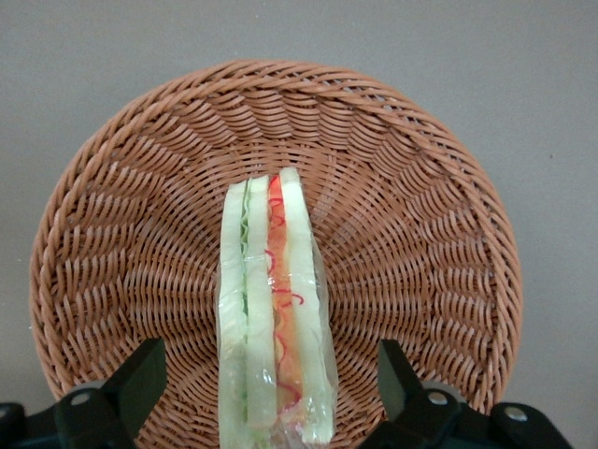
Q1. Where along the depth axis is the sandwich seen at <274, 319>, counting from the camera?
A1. That's 0.168 m.

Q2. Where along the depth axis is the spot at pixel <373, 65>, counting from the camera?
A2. That's 0.246 m.

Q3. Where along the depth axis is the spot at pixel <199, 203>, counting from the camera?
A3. That's 0.249 m.

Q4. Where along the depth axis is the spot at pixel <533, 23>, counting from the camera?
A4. That's 0.242 m.

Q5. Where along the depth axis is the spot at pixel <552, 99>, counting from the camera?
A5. That's 0.249 m.

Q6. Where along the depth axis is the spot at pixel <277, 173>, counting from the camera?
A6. That's 0.242 m.

